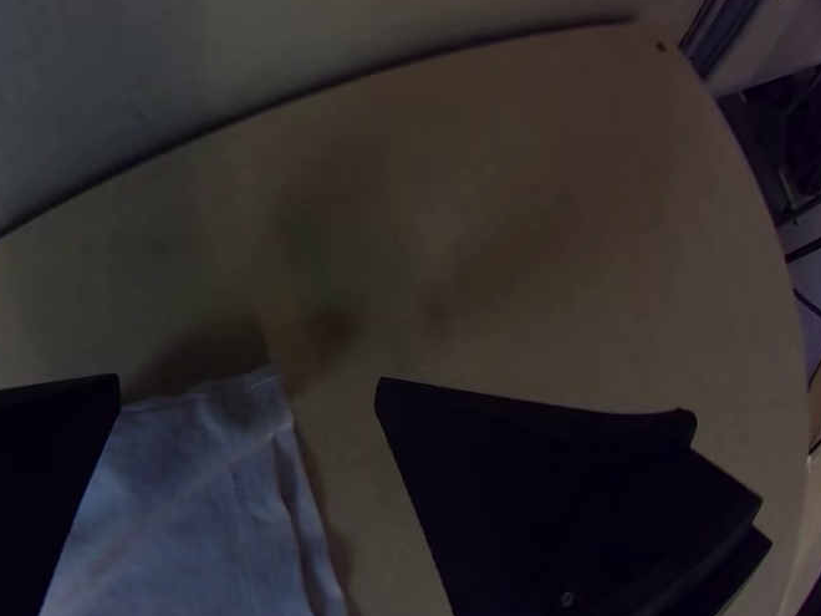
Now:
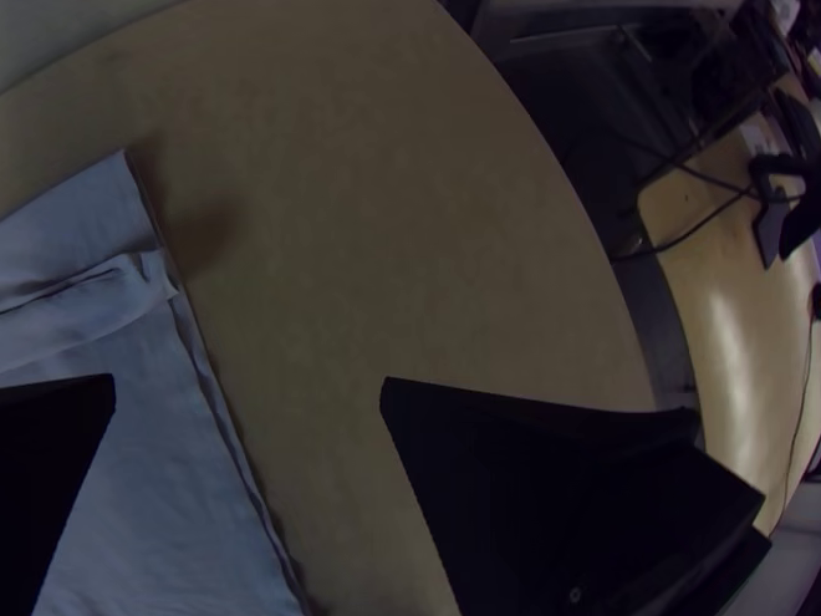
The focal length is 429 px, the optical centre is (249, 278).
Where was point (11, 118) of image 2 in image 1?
out of view
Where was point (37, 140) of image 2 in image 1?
hidden
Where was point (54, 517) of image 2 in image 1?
on the gripper
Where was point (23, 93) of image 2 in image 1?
out of view
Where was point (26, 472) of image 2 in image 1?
on the gripper
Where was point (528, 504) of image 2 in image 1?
on the gripper
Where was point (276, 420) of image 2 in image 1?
out of view
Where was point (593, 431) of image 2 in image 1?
on the gripper
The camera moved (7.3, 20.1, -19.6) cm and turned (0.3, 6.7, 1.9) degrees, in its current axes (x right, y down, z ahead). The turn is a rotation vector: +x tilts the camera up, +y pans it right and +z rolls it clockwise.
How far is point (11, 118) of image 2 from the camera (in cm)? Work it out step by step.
Same point in image 1: out of view, so can't triangulate
Depth: about 35.6 cm
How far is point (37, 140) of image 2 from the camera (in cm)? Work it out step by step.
Same point in image 1: hidden, so can't triangulate
Depth: about 34.3 cm
